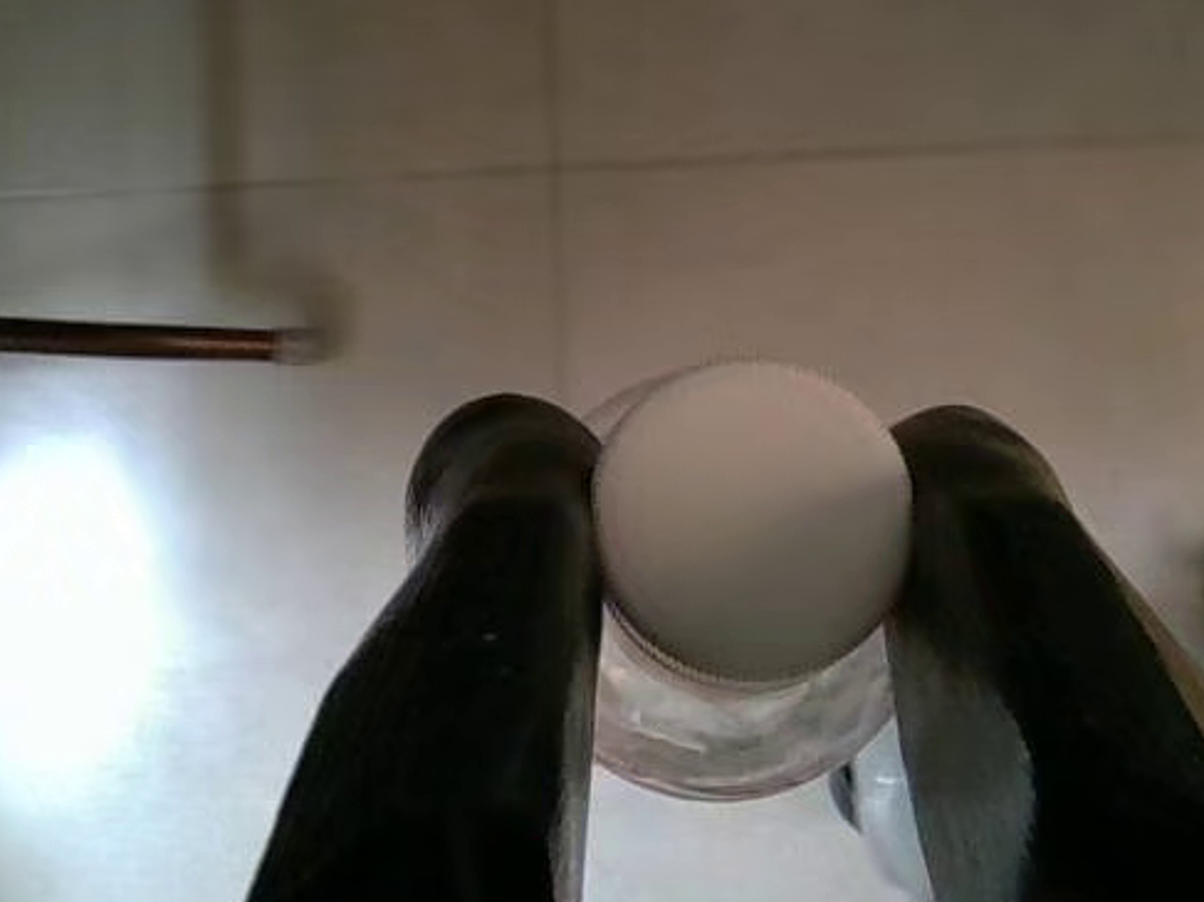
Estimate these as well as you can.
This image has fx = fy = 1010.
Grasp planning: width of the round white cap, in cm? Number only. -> 2.6
